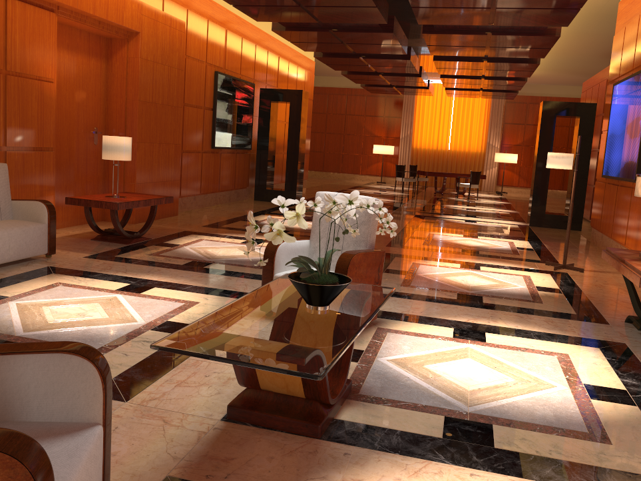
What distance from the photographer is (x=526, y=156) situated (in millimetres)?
22593

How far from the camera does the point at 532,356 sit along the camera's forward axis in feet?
13.3

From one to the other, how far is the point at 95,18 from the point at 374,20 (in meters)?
4.02

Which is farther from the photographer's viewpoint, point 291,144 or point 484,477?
point 291,144

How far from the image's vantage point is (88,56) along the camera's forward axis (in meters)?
7.97

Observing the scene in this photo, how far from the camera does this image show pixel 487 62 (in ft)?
40.0

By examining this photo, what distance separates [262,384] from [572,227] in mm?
10320

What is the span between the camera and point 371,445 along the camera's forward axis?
270 cm

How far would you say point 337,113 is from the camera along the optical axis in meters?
24.2

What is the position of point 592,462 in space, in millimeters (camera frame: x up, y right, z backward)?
(-994, 1220, -2686)

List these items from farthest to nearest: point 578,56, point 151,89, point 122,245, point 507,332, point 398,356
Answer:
point 578,56, point 151,89, point 122,245, point 507,332, point 398,356

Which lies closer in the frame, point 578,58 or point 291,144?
point 291,144

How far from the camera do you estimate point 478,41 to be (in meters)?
10.0

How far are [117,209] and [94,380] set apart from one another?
4.96m

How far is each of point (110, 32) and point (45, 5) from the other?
1311 mm

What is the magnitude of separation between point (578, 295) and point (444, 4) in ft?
13.6

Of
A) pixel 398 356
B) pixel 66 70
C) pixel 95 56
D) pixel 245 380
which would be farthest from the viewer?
pixel 95 56

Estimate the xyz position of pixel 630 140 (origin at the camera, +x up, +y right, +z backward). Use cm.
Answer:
(134, 414, -785)

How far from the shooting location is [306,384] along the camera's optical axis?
2779mm

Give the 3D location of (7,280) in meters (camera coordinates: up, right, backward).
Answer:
(-0.34, -2.68, -5.06)

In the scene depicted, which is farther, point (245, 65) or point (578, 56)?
point (578, 56)

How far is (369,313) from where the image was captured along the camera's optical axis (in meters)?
3.04

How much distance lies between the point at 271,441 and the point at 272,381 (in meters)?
0.28
